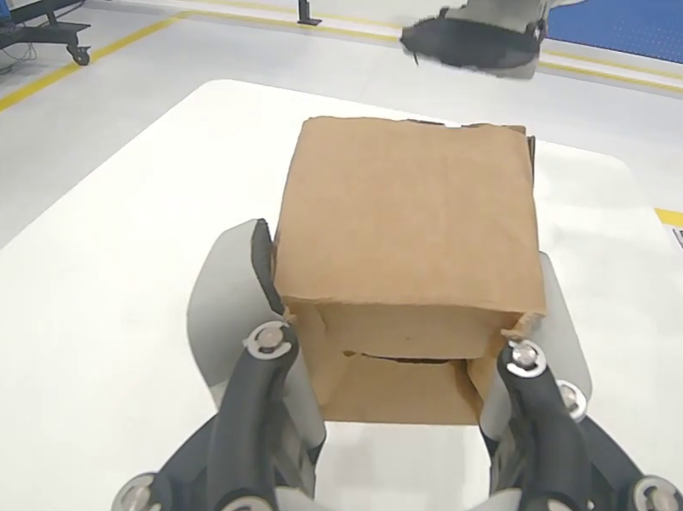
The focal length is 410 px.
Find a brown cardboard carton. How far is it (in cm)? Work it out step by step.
Pixel: (409, 243)
Edge pixels: (275, 268), (540, 273)
Apparent span = sqrt((540 - 275)^2 + (273 - 268)^2) = 265 px
Actual span: about 6.4 cm
Distance from the camera = focal length * actual span / apparent span = 410 * 6.4 / 265 = 9.9 cm
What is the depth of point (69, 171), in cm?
134.3
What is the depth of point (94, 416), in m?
0.226
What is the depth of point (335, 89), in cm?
205.4
